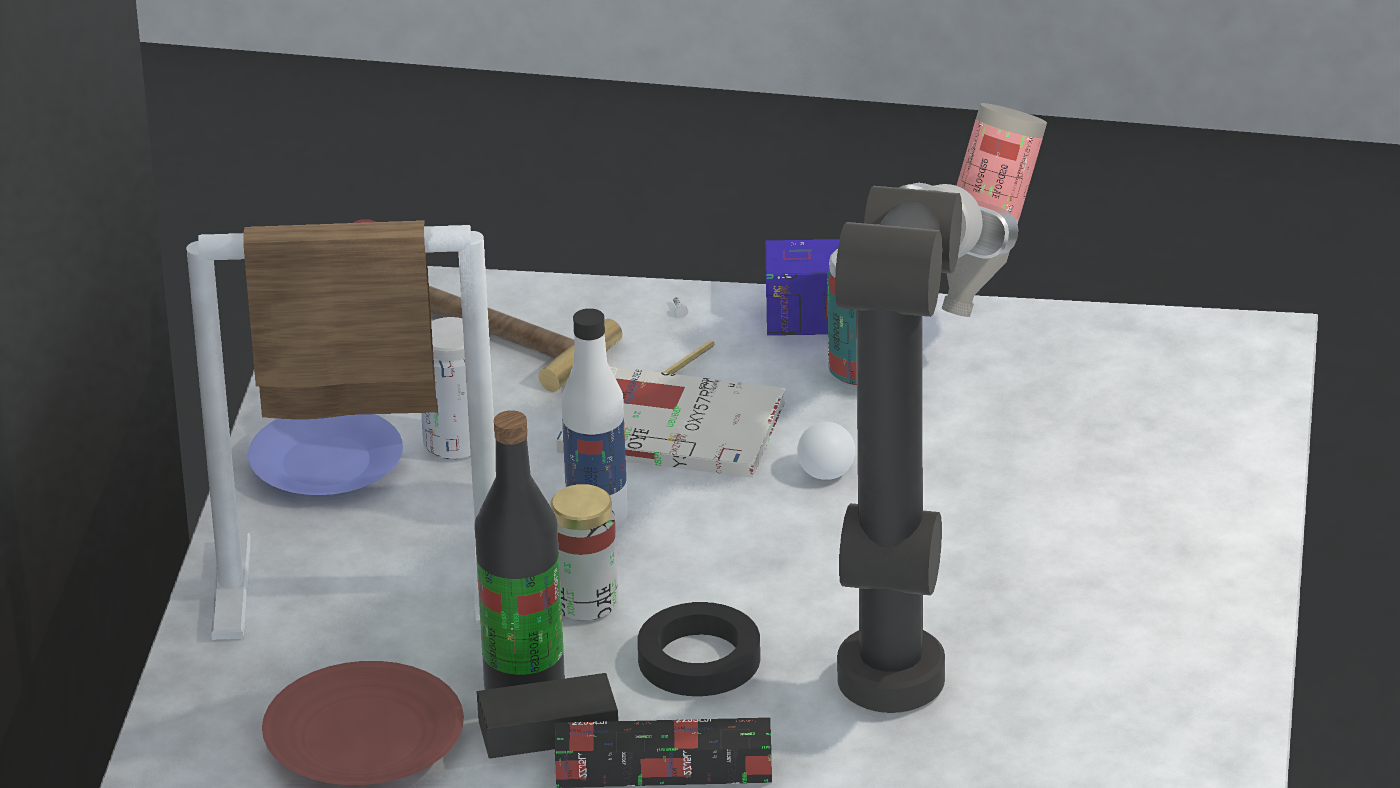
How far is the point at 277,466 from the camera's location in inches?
200.43

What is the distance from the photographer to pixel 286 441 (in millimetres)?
5125

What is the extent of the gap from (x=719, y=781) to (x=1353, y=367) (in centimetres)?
241.3

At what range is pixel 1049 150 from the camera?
24.159ft

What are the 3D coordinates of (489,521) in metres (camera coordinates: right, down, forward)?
(-0.192, 0.116, 4.669)

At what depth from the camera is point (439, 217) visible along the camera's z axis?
7254 millimetres

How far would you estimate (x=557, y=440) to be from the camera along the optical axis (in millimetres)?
5104

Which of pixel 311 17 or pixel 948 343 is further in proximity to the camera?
pixel 311 17

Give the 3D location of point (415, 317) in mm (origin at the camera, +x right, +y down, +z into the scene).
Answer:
(-264, -71, 4742)

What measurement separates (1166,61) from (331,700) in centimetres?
287.4

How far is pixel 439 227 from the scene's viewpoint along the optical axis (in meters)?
4.708

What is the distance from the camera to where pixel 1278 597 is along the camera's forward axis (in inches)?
192.26

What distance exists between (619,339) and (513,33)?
7.673 feet

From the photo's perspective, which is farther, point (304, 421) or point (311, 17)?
point (311, 17)

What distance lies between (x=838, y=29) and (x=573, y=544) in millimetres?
2713

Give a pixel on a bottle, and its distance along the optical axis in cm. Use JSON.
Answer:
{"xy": [594, 416], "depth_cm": 492.3}

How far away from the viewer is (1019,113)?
5.120 meters

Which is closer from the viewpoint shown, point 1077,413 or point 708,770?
point 708,770
